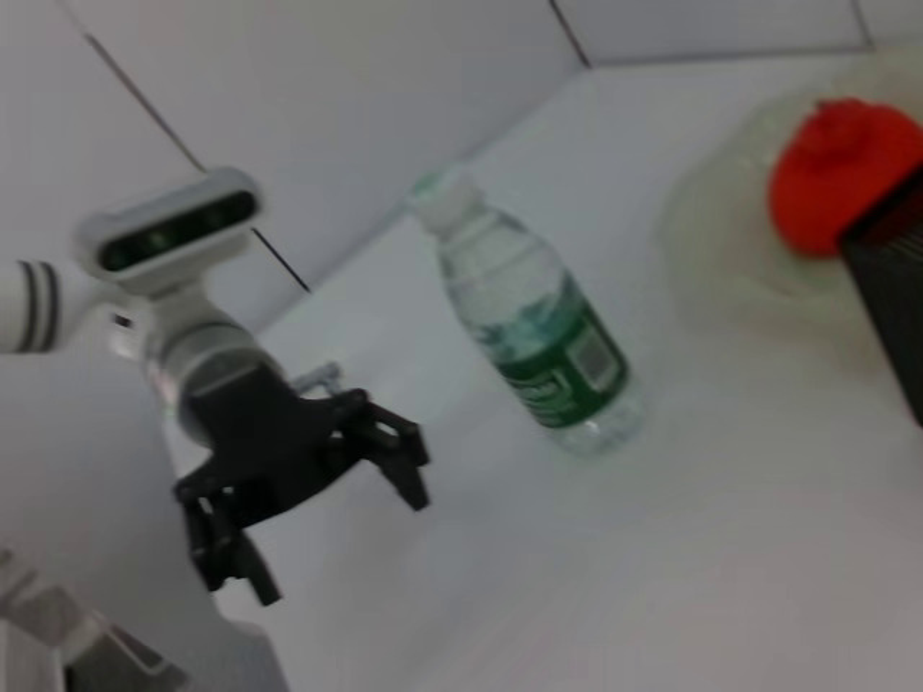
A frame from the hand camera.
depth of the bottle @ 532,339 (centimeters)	43.4
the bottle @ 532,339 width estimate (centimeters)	6.0
